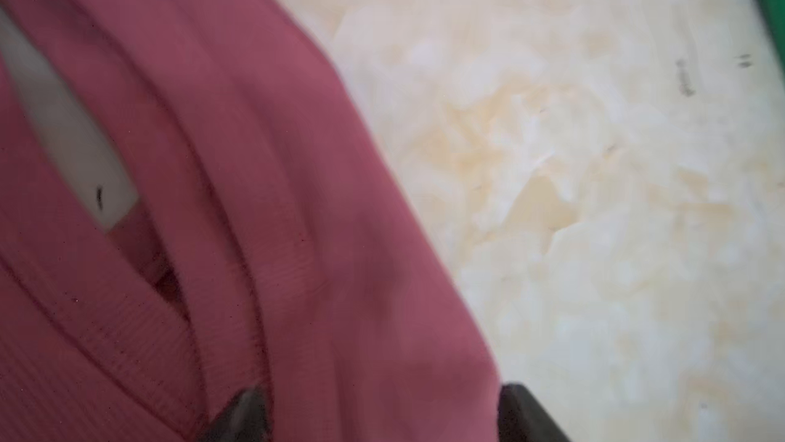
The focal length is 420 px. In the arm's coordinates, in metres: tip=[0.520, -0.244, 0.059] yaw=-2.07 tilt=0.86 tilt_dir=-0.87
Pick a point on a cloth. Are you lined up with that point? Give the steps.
Cloth: pixel (5, 384)
Where the gripper would land if lowered straight down: (334, 393)
Offset right in the picture ≈ -0.081 m
Offset up in the picture ≈ 0.006 m
Picture right, in the arm's axes = (cos(yaw), sin(yaw)) = (cos(-2.07), sin(-2.07)) = (-0.479, -0.878)
Picture up, in the arm's axes = (-sin(yaw), cos(yaw)) = (0.878, -0.479)
Move = offset right × picture right + offset up × picture up = -0.081 × (-0.479, -0.878) + 0.006 × (0.878, -0.479) = (0.044, 0.068) m
Goal = tip + move = (0.520, -0.244) + (0.044, 0.068) = (0.564, -0.176) m
Distance to move = √(0.044² + 0.068²) = 0.081 m
Lined up (within 0.02 m)? 0.081 ≥ 0.02, so no
